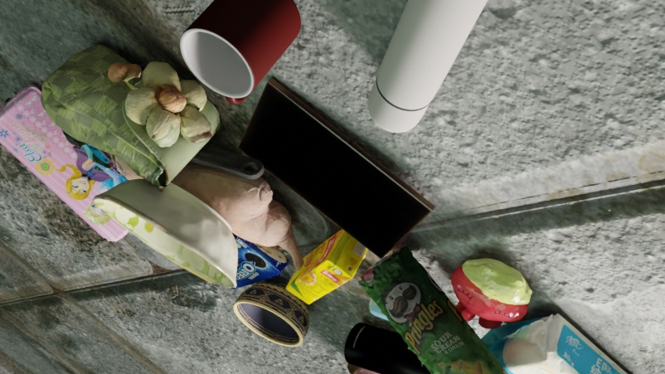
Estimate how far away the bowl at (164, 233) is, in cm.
88.4
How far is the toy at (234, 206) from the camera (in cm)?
95.9
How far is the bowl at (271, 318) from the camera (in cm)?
111.1
